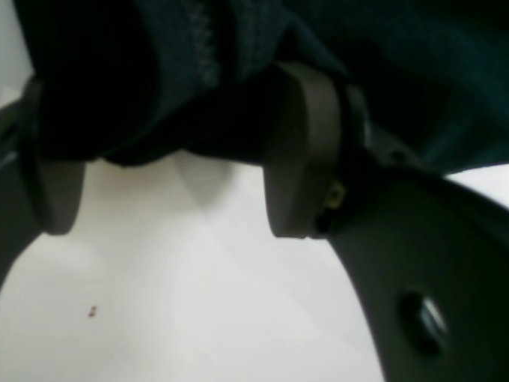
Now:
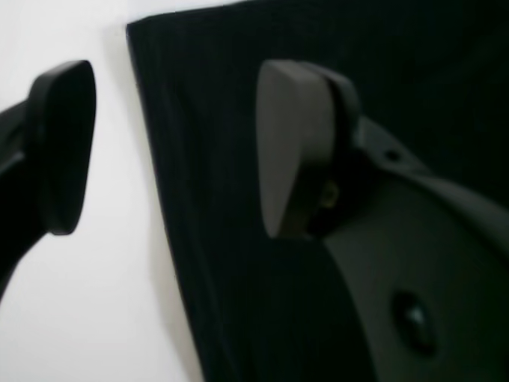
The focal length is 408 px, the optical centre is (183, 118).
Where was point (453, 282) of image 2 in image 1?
on the gripper
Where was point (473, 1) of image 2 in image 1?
out of view
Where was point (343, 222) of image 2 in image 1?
on the gripper
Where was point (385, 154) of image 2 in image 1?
on the gripper
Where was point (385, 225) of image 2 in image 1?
on the gripper
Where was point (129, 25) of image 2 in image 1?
out of view
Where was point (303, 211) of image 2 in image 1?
on the gripper
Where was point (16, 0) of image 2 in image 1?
out of view
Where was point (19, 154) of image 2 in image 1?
on the gripper
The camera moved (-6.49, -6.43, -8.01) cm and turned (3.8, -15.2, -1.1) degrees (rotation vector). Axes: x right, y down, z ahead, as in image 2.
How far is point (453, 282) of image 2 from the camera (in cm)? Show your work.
In image 1: it moves with the camera, so can't triangulate
Depth ≈ 6.1 cm
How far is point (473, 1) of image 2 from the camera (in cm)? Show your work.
In image 1: out of view, so can't triangulate
Depth ≈ 20.9 cm
